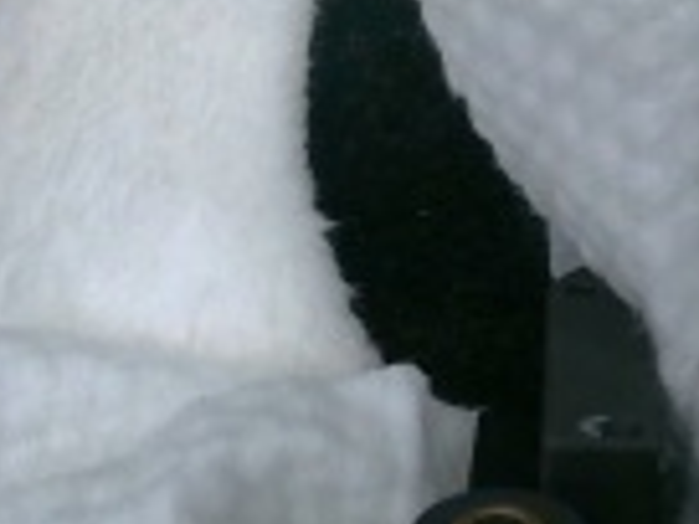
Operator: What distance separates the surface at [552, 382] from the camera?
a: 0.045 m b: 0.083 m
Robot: b
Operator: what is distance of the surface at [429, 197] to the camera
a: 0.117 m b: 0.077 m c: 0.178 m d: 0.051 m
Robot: a
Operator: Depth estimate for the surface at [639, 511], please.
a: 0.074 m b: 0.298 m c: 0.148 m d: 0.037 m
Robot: a
